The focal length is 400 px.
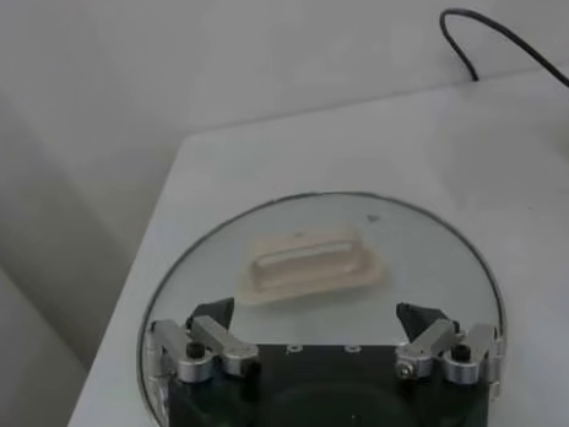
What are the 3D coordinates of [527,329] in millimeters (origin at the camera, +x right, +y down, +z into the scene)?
(166, 79, 269)

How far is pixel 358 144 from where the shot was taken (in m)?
0.507

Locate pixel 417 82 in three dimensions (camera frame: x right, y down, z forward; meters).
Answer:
(0.199, -0.195, 0.595)

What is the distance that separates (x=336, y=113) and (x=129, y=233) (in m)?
0.425

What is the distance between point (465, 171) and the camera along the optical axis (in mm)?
423

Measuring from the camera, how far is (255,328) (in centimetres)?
30.5

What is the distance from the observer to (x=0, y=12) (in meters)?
0.519

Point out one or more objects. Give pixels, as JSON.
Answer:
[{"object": "glass lid", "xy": [330, 249]}]

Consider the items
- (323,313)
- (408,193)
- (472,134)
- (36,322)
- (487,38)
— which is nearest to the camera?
(323,313)

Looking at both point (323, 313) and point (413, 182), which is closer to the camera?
point (323, 313)

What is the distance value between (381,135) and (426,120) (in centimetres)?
6.6

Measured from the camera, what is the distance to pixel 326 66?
0.577 meters

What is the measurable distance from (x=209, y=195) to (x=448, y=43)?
400 millimetres

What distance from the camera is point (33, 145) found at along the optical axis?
628 mm

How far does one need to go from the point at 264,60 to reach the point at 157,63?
0.149 metres

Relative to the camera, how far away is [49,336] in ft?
2.236

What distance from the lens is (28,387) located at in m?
0.621

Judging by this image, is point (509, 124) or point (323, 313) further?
point (509, 124)
